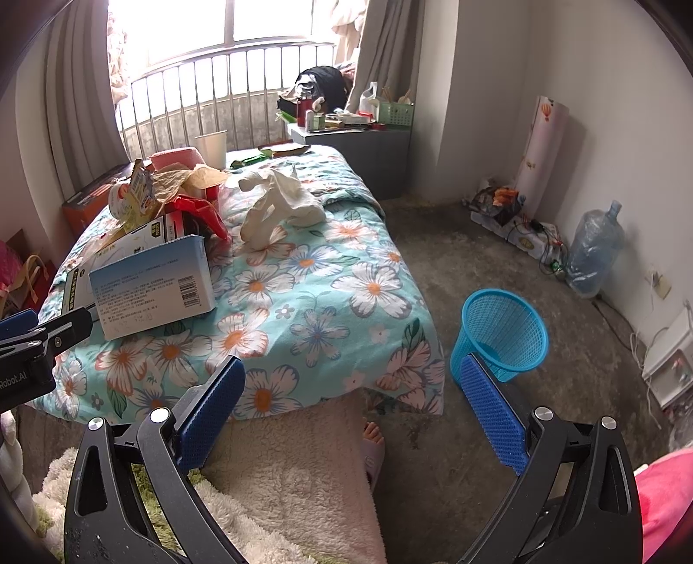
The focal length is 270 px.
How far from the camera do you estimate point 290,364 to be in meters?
0.200

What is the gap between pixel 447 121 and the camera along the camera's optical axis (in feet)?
3.613

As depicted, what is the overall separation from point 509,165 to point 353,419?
1756 millimetres

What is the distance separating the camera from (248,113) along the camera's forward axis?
190.4cm

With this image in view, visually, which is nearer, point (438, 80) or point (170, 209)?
point (170, 209)

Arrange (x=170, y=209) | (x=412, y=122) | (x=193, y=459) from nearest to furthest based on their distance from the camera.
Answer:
(x=193, y=459) → (x=170, y=209) → (x=412, y=122)

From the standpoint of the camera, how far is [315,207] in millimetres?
333

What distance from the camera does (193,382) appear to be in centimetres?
17.9

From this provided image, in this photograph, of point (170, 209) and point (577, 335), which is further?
point (577, 335)

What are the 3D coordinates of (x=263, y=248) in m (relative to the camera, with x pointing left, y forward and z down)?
(0.100, 0.309, -0.041)

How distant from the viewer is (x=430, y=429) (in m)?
0.588

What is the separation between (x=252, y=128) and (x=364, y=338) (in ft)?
8.071

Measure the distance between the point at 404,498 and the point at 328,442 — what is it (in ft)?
1.542

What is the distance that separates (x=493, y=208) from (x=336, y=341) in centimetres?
123.1

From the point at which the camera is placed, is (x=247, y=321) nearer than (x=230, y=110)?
Yes

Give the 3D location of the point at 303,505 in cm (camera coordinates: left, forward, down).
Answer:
(3.5, 14.9, 17.1)

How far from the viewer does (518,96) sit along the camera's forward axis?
105.6cm

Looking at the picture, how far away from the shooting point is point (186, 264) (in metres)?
0.207

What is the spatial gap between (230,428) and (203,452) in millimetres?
157

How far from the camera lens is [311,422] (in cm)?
21.2

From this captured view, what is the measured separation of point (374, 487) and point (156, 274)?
24.09 inches

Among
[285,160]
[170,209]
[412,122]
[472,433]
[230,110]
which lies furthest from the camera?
[230,110]

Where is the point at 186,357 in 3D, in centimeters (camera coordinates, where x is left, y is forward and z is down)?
(13.2, 18.5, 6.1)
